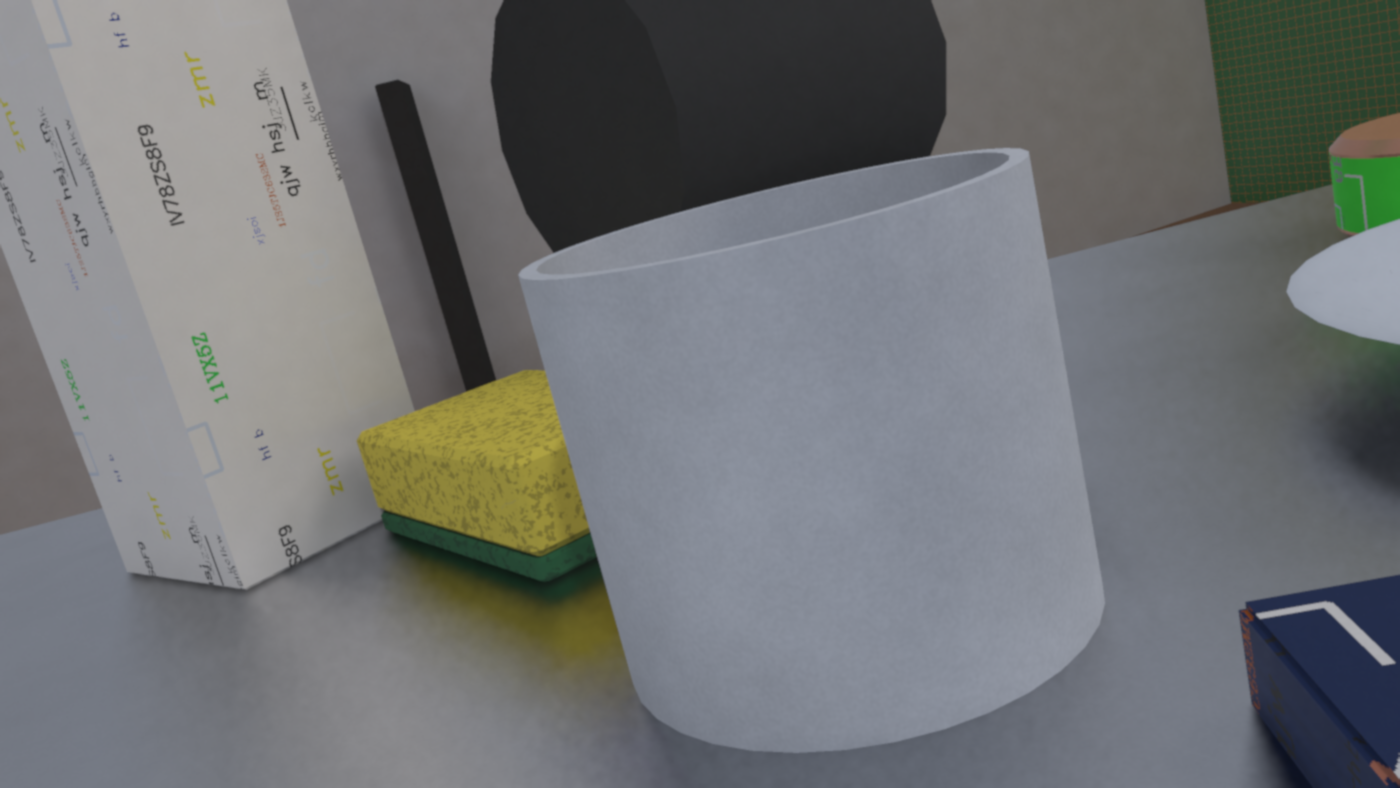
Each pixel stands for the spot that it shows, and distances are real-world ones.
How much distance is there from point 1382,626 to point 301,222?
0.935 feet

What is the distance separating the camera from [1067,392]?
0.602 ft

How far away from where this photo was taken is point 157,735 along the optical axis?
235mm

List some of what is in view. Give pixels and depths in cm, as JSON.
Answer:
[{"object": "mug", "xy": [828, 452], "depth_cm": 15.8}]

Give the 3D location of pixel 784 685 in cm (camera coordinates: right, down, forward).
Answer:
(1.2, 4.3, 16.9)

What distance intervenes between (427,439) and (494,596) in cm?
5.4

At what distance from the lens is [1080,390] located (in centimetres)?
30.7

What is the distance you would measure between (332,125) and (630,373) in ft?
9.445

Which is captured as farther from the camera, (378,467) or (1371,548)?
(378,467)

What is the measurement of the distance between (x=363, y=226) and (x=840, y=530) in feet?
9.469

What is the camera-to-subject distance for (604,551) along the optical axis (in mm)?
189

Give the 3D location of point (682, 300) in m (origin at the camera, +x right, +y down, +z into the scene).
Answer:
(-0.002, -0.013, 0.156)

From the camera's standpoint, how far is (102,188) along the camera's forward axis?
0.945 ft

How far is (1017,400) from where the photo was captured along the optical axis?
0.167 m

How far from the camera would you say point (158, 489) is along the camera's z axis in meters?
0.325

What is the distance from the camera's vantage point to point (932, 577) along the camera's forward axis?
0.164 meters

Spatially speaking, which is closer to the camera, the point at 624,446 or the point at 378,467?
the point at 624,446

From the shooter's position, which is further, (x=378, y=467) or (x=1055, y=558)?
(x=378, y=467)
